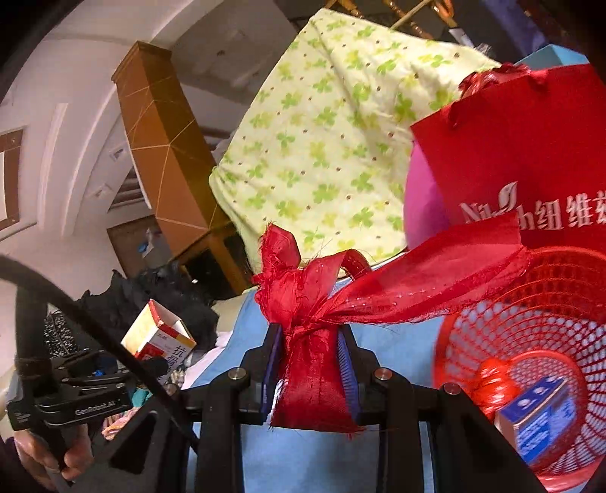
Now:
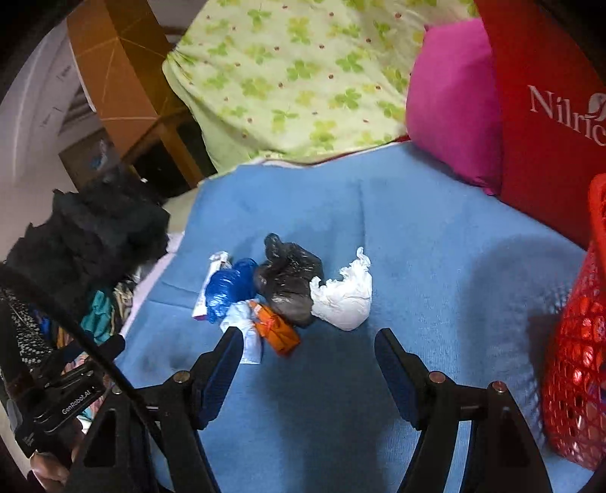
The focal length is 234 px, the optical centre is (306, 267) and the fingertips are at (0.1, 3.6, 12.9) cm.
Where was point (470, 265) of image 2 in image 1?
[428, 352]
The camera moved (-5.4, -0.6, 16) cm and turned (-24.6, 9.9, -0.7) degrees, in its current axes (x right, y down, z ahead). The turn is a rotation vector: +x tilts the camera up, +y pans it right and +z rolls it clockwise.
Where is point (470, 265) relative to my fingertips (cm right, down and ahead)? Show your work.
Match in image 1: (428, 352)
Lens distortion: too large to triangulate
Depth by eye ≈ 21.2 cm
Right of the camera ≈ 18.1 cm
Down from the camera ≈ -0.3 cm
From the fingertips = (right, down, depth) − fingertips = (18.1, -0.3, 21.2) − (0.1, 3.6, 12.9) = (18.0, -3.9, 8.3) cm
Between the fingers? no
